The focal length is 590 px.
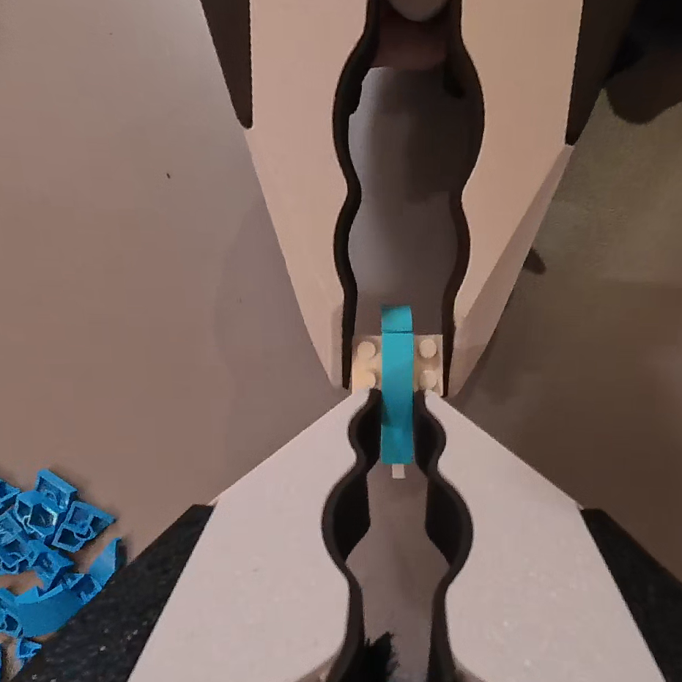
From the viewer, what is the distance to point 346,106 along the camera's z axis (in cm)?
15.2

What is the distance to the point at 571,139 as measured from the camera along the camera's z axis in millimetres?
137

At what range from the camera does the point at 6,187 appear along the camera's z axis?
0.837 feet

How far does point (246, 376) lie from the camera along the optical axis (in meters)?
0.216

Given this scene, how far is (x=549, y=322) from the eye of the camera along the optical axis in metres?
0.202

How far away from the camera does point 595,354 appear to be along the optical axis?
196mm

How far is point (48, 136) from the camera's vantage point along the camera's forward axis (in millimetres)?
258

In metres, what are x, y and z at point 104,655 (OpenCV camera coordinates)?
(-0.028, 0.039, 0.068)

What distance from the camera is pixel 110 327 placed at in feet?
0.757

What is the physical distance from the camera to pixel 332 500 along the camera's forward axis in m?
0.094
